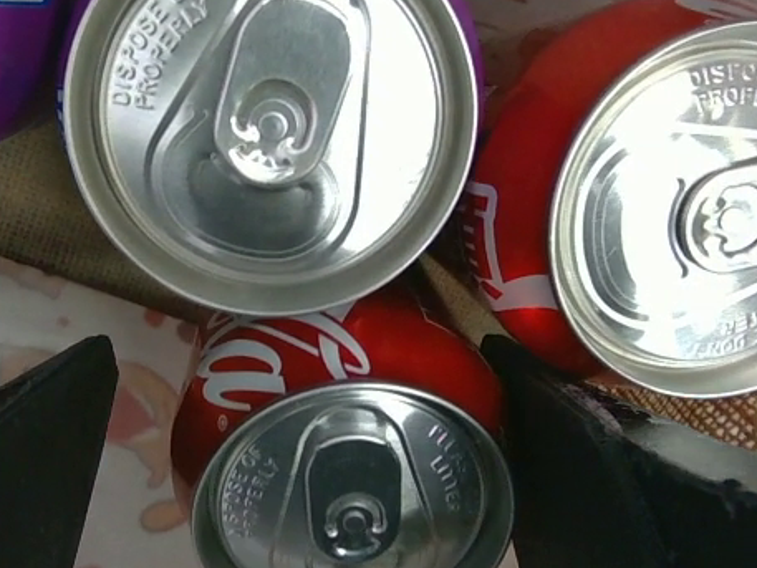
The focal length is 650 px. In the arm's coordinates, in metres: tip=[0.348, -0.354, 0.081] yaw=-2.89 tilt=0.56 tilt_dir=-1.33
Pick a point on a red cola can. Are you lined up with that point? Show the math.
Red cola can: at (338, 462)
Spot straight below the gripper: (292, 345)
Gap right in the image ≈ 0.007 m
Gap up in the image ≈ 0.006 m (as if seen from straight overhead; perspective puts the point's pixel below the landing spot)
Image right, in the arm's axes = (cos(yaw), sin(yaw)) = (cos(-2.89), sin(-2.89)) = (-0.969, -0.249)
Image up, in the arm's axes = (-sin(yaw), cos(yaw)) = (0.249, -0.969)
Move = gap right × image right + gap up × image up = 0.007 × (-0.969, -0.249) + 0.006 × (0.249, -0.969) = (-0.005, -0.008) m
Target = tip + move = (0.348, -0.354) + (-0.005, -0.008) = (0.343, -0.362) m
Length of the move = √((-0.005)² + (-0.008)²) = 0.009 m
Lined up (within 0.02 m)? 0.009 < 0.02, so yes
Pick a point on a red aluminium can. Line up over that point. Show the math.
Red aluminium can: at (570, 73)
Spot straight below the gripper: (292, 345)
Gap right in the image ≈ 0.040 m
Gap up in the image ≈ 0.062 m
Image right, in the arm's axes = (cos(yaw), sin(yaw)) = (cos(-2.89), sin(-2.89)) = (-0.969, -0.249)
Image up, in the arm's axes = (-sin(yaw), cos(yaw)) = (0.249, -0.969)
Move = gap right × image right + gap up × image up = 0.040 × (-0.969, -0.249) + 0.062 × (0.249, -0.969) = (-0.023, -0.070) m
Target = tip + move = (0.348, -0.354) + (-0.023, -0.070) = (0.325, -0.424) m
Length of the move = √((-0.023)² + (-0.070)²) = 0.074 m
Lined up before moving (within 0.02 m)? 0.074 ≥ 0.02, so no
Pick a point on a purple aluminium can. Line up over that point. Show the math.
Purple aluminium can: at (272, 80)
Spot straight below the gripper: (292, 345)
Gap right in the image ≈ -0.003 m
Gap up in the image ≈ 0.062 m
Image right, in the arm's axes = (cos(yaw), sin(yaw)) = (cos(-2.89), sin(-2.89)) = (-0.969, -0.249)
Image up, in the arm's axes = (-sin(yaw), cos(yaw)) = (0.249, -0.969)
Move = gap right × image right + gap up × image up = -0.003 × (-0.969, -0.249) + 0.062 × (0.249, -0.969) = (0.018, -0.059) m
Target = tip + move = (0.348, -0.354) + (0.018, -0.059) = (0.366, -0.413) m
Length of the move = √(0.018² + (-0.059)²) = 0.062 m
Lined up before moving (within 0.02 m)? 0.062 ≥ 0.02, so no
